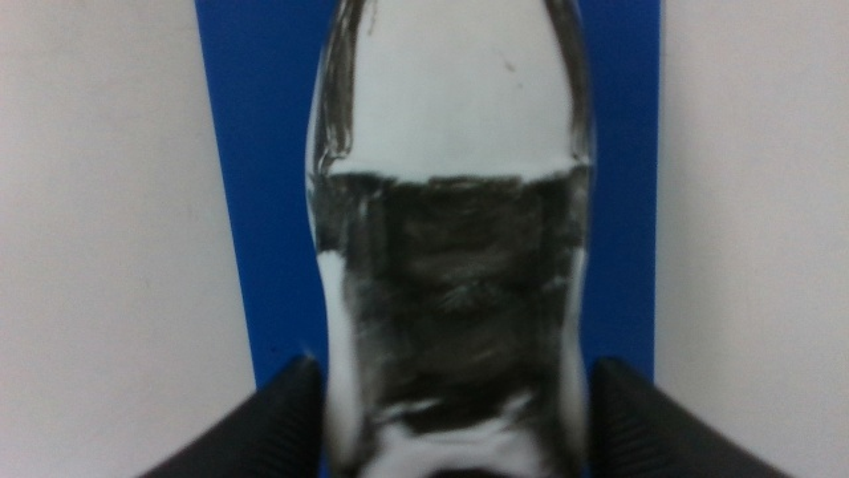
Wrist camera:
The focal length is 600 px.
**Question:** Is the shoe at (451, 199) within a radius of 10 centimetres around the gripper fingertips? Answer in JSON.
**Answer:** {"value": true}

